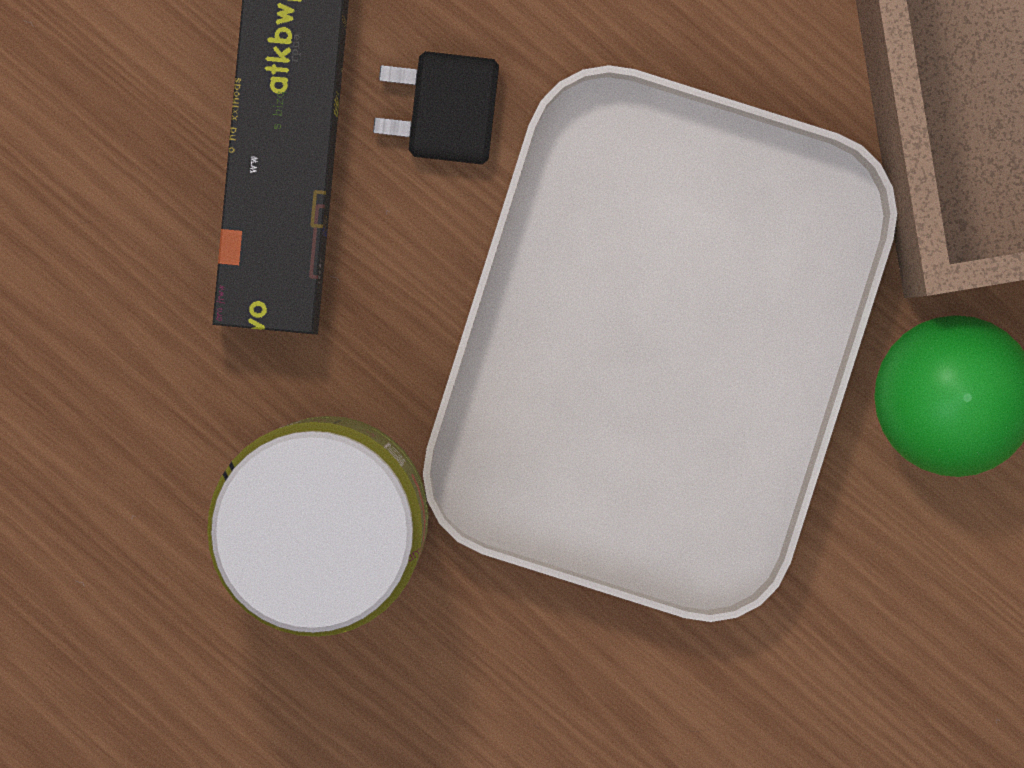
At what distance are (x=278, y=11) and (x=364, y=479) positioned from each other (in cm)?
21.0

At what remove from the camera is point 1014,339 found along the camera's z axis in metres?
1.358

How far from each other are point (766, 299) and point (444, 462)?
152 mm

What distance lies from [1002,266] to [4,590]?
1.440ft

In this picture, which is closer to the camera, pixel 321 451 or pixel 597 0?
pixel 321 451

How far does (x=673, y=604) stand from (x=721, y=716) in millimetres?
54

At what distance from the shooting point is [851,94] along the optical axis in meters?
1.356

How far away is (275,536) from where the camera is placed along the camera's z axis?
1237 mm

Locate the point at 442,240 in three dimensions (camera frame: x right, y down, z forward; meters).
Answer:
(-0.029, -0.061, 1.357)

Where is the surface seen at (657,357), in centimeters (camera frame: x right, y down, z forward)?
(6.1, -1.1, 135.5)

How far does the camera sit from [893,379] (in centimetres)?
130.8

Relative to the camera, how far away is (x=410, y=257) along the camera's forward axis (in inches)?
53.43

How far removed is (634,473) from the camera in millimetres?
1355

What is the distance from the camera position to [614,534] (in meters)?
1.356

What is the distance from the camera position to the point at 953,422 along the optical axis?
4.243 feet

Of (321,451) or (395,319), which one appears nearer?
(321,451)

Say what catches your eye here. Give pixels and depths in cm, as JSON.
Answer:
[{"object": "plug", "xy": [446, 107], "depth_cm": 133.7}, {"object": "jar", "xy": [318, 525], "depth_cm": 123.7}]
